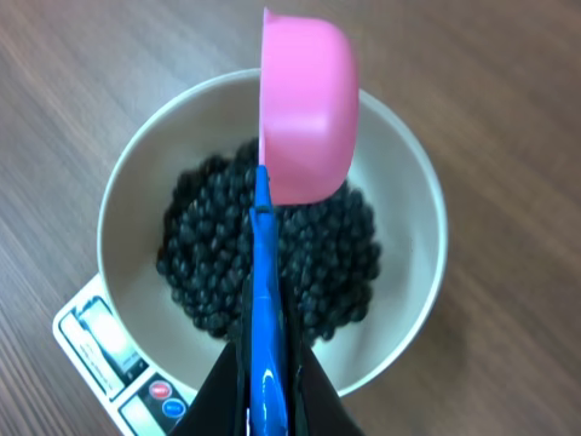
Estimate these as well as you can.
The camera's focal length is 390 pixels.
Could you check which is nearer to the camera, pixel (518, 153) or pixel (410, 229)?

pixel (410, 229)

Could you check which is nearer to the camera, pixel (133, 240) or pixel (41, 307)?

pixel (133, 240)

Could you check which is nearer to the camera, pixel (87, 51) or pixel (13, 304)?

pixel (13, 304)

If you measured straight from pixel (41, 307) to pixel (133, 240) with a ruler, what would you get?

13.6 centimetres

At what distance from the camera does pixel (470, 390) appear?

26.1 centimetres

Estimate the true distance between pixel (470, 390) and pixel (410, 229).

13.0 centimetres

